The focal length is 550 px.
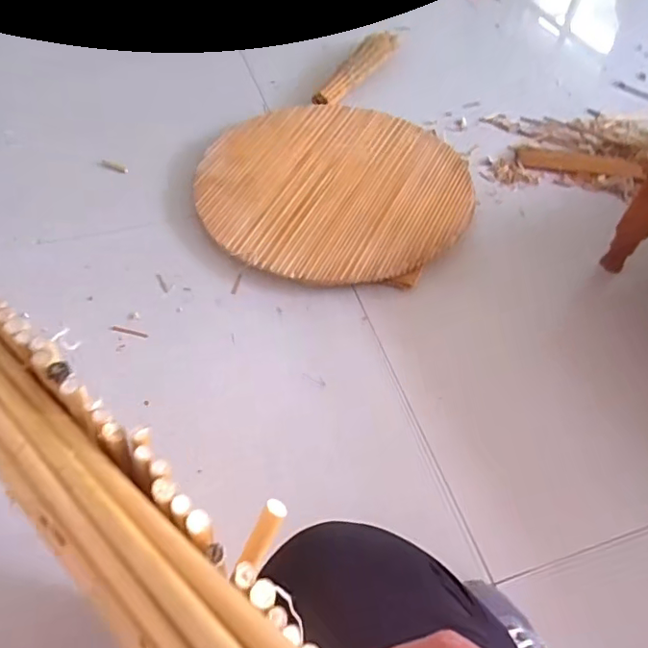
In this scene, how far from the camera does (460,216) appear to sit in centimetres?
109.1

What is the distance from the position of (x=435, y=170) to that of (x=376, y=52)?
491 millimetres

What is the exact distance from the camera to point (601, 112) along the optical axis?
136.4 cm

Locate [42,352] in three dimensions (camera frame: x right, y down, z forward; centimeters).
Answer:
(-10.8, 1.1, 20.9)

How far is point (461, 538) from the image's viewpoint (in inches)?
28.60

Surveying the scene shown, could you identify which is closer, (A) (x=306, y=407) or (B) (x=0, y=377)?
(B) (x=0, y=377)

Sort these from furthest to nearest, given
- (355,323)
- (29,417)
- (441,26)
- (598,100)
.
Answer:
(441,26), (598,100), (355,323), (29,417)

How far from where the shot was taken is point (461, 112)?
4.463 feet

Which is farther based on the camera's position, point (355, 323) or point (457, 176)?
point (457, 176)

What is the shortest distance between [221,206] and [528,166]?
0.69 metres

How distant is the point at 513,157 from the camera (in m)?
1.25

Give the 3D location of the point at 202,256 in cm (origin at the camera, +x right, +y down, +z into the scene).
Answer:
(-23.1, -12.9, 103.5)

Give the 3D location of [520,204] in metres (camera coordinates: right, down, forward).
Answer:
(0.420, -0.256, 1.166)

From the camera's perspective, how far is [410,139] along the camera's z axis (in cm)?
123.7

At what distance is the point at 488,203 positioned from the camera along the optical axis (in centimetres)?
115.3

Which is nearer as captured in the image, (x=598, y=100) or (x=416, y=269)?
(x=416, y=269)

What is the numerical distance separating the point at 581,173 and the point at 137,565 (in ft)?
4.21

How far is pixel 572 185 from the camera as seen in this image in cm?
119.0

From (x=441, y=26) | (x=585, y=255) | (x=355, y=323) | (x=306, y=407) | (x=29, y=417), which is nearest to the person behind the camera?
(x=29, y=417)

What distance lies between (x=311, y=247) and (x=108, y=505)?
0.88 metres

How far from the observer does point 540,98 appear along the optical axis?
4.841 ft

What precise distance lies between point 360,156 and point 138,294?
56.8 centimetres

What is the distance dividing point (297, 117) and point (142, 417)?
2.627 ft
